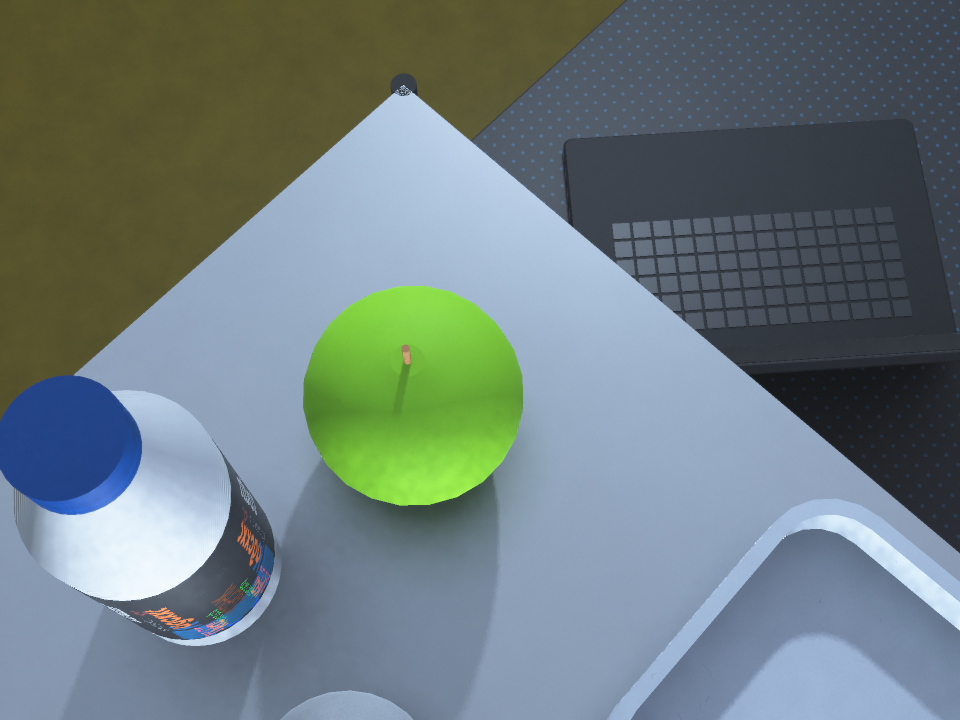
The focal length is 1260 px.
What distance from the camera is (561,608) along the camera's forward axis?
42.0 cm

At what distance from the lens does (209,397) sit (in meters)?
0.45

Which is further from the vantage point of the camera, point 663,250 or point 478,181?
point 663,250

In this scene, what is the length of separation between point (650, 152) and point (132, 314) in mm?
928

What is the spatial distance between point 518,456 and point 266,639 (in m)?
0.10

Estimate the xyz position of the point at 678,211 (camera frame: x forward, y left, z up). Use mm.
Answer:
(1183, -187, 140)

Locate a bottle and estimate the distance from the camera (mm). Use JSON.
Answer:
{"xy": [138, 509], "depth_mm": 304}

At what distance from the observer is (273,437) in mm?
441

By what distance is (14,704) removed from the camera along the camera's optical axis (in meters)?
0.41

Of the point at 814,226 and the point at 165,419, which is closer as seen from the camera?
the point at 165,419

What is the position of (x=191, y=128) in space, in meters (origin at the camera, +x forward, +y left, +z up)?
(1.941, 0.445, 0.357)

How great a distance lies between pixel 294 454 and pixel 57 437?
0.16 meters

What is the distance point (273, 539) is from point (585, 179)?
83.4 cm

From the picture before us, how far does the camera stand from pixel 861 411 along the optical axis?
112.6 cm

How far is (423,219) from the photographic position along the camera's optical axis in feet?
1.54

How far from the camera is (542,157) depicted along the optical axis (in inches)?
47.96

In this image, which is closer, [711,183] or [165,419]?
[165,419]

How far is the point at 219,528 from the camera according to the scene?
33.5 cm
